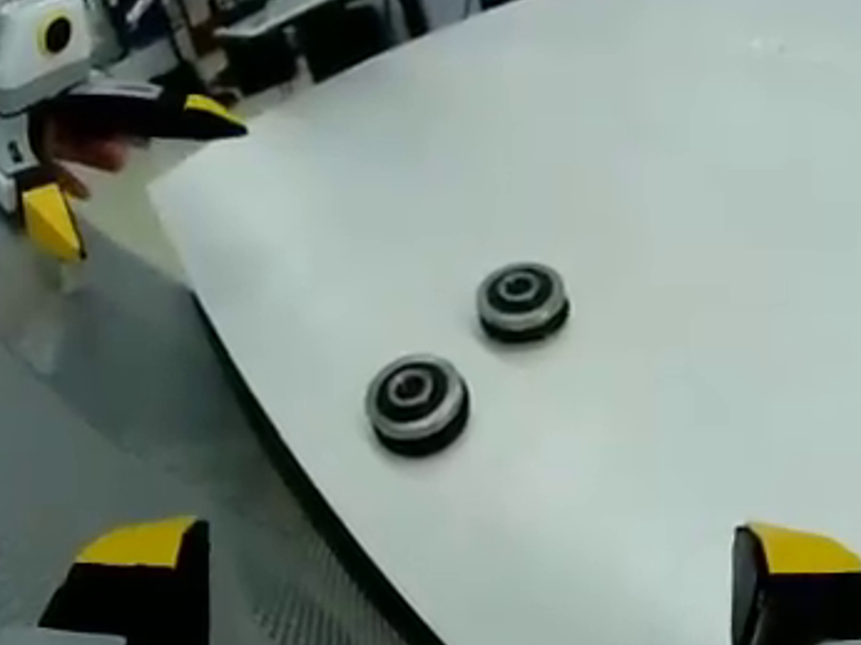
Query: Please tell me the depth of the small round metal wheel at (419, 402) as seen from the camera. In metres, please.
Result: Maybe 0.206 metres.
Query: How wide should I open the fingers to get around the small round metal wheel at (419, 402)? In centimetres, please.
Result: I'd say 4.3 centimetres.
